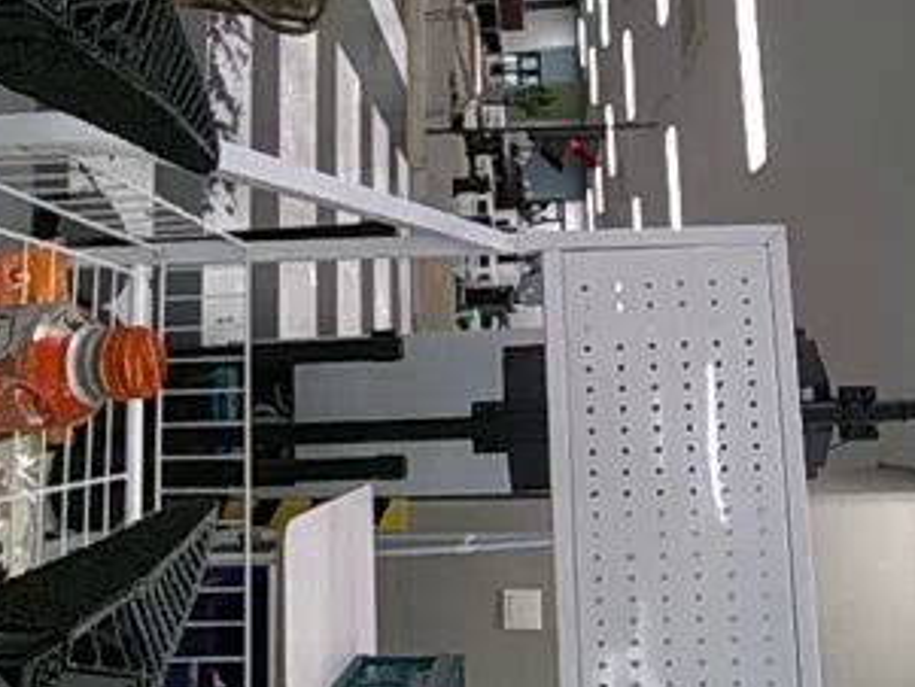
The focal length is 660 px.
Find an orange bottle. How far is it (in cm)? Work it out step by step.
Location: (28, 366)
Edges: (42, 304), (48, 429)
Size in pixels = √((48 - 42)² + (429 - 304)²) = 125 px
True size ≈ 6.2 cm
Depth = focal length × true size / size in pixels = 660 × 6.2 / 125 = 32.7 cm
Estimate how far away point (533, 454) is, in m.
1.432
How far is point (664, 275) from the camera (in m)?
0.518
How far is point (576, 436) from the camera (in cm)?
51.3
